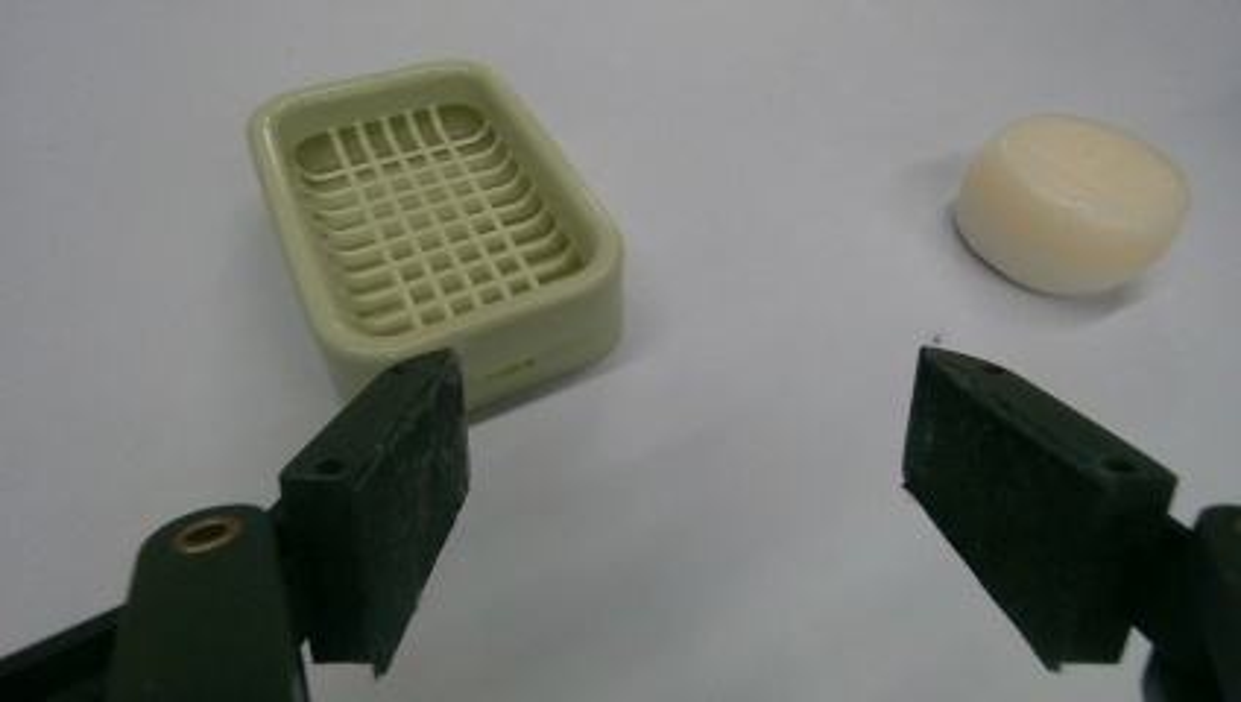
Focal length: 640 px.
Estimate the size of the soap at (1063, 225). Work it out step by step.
True size ≈ 6.6 cm
Opposite edges: (1037, 292), (1105, 123)
Size in pixels = √((1105 - 1037)² + (292 - 123)²) = 182 px
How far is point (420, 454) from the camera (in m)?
0.08
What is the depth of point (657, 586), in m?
0.15
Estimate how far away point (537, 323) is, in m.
0.17
